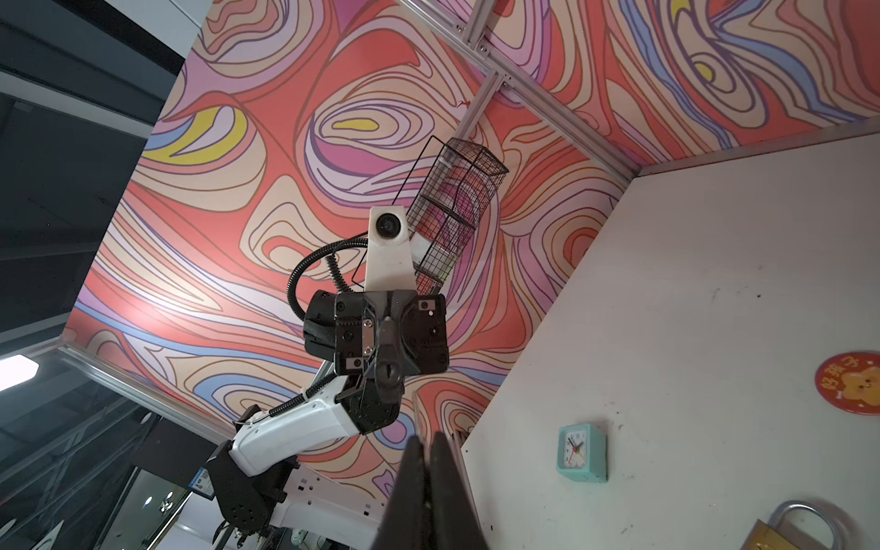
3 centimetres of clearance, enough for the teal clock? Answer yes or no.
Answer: no
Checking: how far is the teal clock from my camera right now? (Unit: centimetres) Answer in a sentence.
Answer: That's 42.0 centimetres.
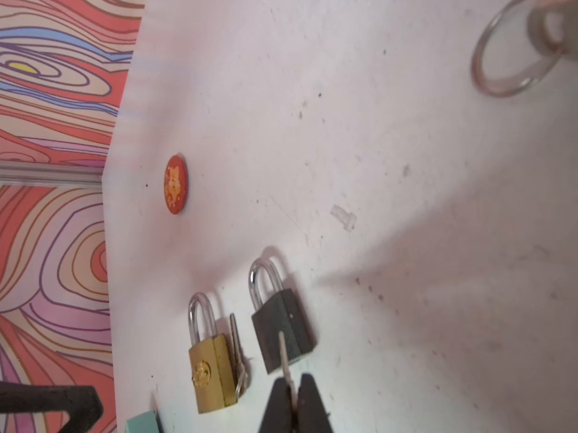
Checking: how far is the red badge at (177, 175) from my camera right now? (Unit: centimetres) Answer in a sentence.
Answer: That's 27.8 centimetres.
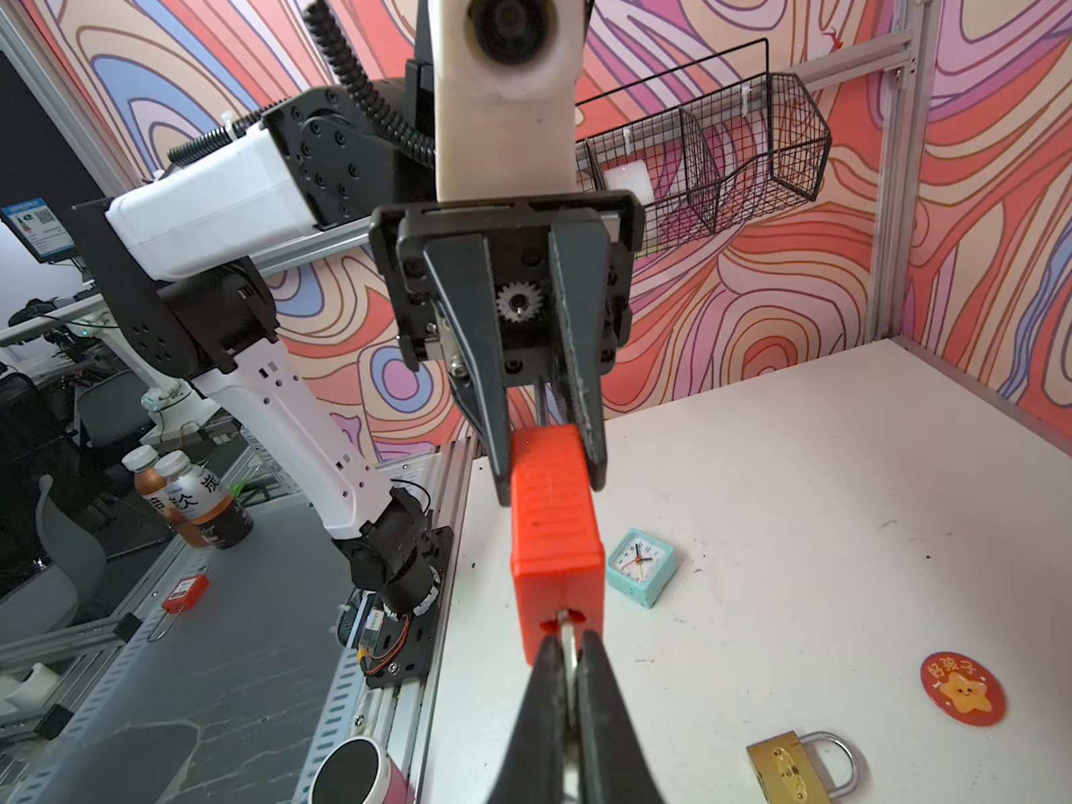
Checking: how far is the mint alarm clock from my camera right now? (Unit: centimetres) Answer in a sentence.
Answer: That's 48.7 centimetres.
